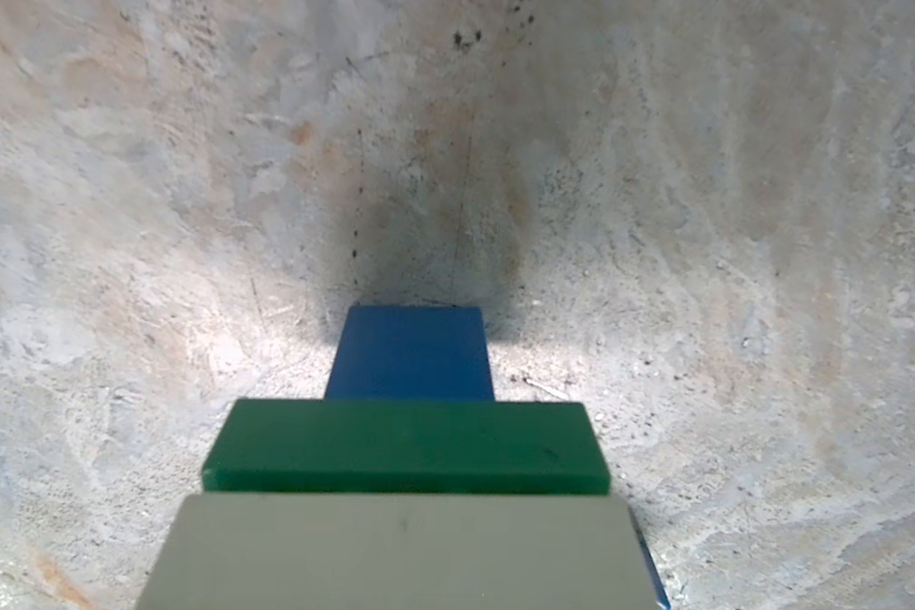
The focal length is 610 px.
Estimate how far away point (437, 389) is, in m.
0.120
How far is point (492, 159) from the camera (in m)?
0.134
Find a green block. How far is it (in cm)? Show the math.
Pixel: (377, 445)
Edges: (214, 444), (599, 448)
Span in pixels = √((599 − 214)² + (448 − 444)²) = 385 px
Actual span ≈ 6.2 cm
Depth = focal length × actual span / span in pixels = 610 × 6.2 / 385 = 9.8 cm
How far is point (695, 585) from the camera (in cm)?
17.6
